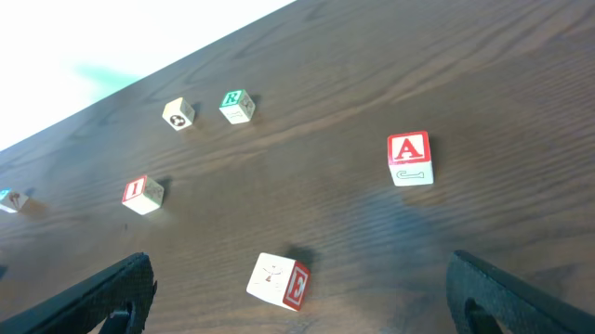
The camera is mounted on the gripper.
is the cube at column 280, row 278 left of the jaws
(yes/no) Yes
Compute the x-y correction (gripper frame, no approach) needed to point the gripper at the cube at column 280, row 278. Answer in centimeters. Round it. Shift 1 cm left and 9 cm down.
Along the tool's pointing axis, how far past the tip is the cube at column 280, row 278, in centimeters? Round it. 8 cm from the fingertips.
